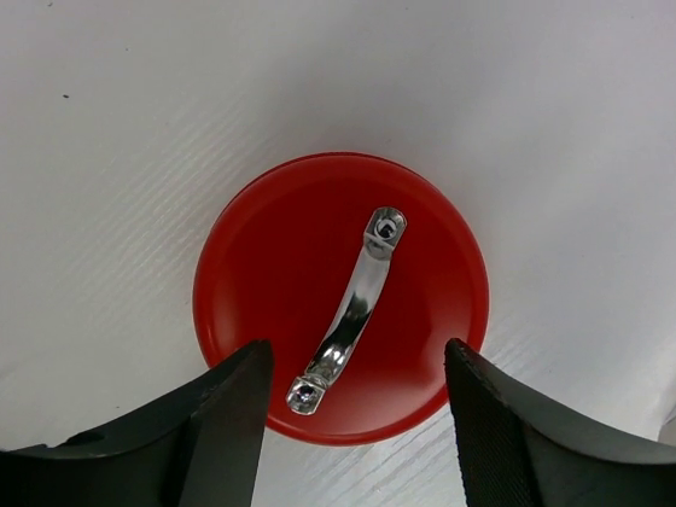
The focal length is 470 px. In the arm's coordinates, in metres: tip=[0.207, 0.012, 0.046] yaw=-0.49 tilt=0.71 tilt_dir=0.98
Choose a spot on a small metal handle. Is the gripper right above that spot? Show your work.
Small metal handle: at (386, 226)
Going straight down, the gripper lands at: (354, 351)
Gap right in the image ≈ 0.012 m
Gap up in the image ≈ 0.038 m
Image right, in the arm's axes = (cos(yaw), sin(yaw)) = (cos(-0.49), sin(-0.49)) = (0.882, -0.471)
Image up, in the arm's axes = (-sin(yaw), cos(yaw)) = (0.471, 0.882)
Move = gap right × image right + gap up × image up = 0.012 × (0.882, -0.471) + 0.038 × (0.471, 0.882) = (0.028, 0.028) m
Target = tip + move = (0.207, 0.012) + (0.028, 0.028) = (0.235, 0.040) m
Length of the move = √(0.028² + 0.028²) = 0.040 m
Lined up (within 0.02 m)? 0.040 ≥ 0.02, so no
